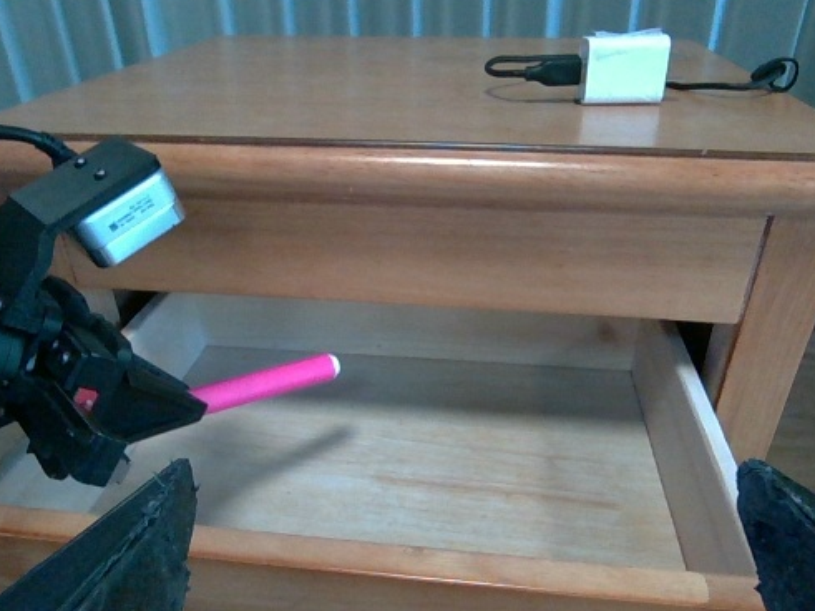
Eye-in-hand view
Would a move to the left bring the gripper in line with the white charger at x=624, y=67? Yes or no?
no
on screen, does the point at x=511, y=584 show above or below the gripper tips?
below
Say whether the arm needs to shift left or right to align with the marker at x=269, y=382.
left
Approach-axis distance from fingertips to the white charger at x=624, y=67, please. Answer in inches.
about 12.2 in
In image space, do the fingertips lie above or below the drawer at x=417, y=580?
above
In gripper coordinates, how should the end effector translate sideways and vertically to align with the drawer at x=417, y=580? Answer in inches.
left: 0.1 in / down: 4.4 in
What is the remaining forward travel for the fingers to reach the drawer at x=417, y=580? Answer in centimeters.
about 7.2 cm
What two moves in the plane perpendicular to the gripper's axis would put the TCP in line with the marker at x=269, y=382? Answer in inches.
left: 2.9 in / down: 4.7 in
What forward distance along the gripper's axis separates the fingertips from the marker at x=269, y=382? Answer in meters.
about 0.195 m
